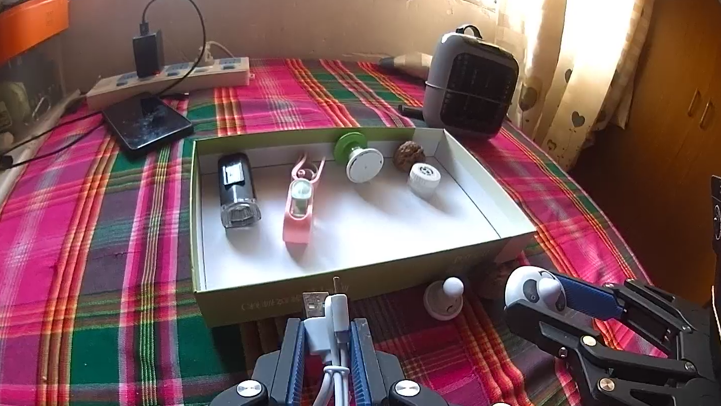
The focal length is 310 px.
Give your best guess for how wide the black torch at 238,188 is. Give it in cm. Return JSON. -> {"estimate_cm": 2.5}
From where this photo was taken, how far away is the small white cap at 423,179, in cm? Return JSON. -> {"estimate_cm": 24.9}
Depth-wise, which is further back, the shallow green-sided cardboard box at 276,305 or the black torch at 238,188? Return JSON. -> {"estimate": "black torch"}
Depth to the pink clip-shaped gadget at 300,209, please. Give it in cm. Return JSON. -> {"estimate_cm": 20.6}
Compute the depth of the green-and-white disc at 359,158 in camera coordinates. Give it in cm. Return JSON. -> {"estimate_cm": 23.9}
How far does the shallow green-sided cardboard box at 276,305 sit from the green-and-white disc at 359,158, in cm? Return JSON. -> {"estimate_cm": 13.8}
